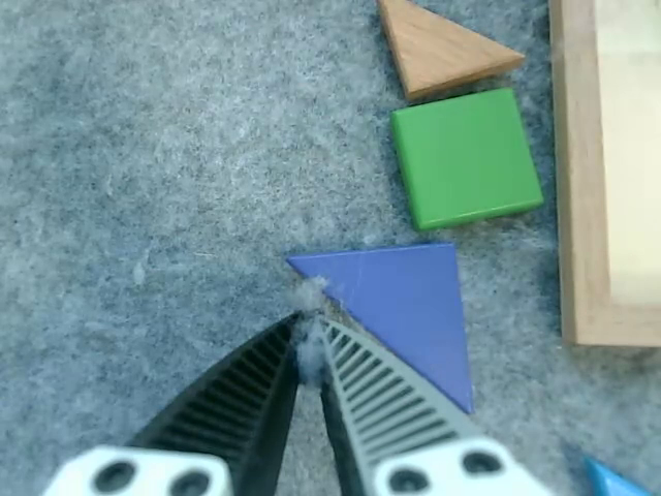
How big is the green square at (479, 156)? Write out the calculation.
True size ≈ 3.5 cm
Edges: (403, 172), (528, 146)
Size in the image = sqrt((528 - 403)^2 + (172 - 146)^2) = 128 px
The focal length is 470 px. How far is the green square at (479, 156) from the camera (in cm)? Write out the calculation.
Distance = focal length * true size / size in the image = 470 * 3.5 / 128 = 12.9 cm
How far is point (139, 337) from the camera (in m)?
0.141
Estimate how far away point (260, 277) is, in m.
0.140
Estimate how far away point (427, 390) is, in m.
0.092
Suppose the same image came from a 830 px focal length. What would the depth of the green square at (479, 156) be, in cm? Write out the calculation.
Distance = focal length * true size / size in the image = 830 * 3.5 / 128 = 22.7 cm
